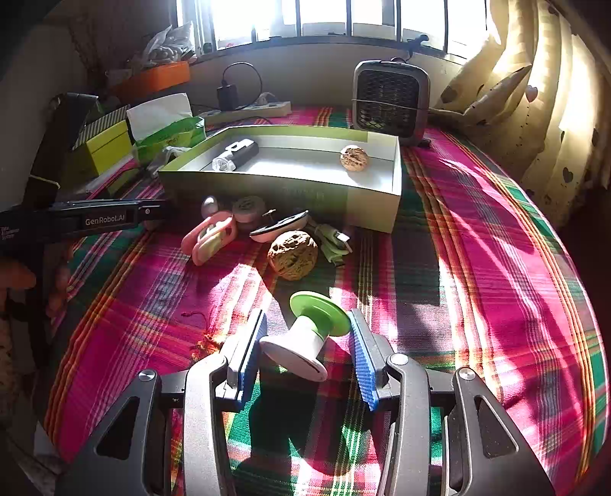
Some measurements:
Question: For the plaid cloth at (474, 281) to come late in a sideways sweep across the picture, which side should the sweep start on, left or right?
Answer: left

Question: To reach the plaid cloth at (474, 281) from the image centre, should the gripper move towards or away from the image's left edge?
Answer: away from

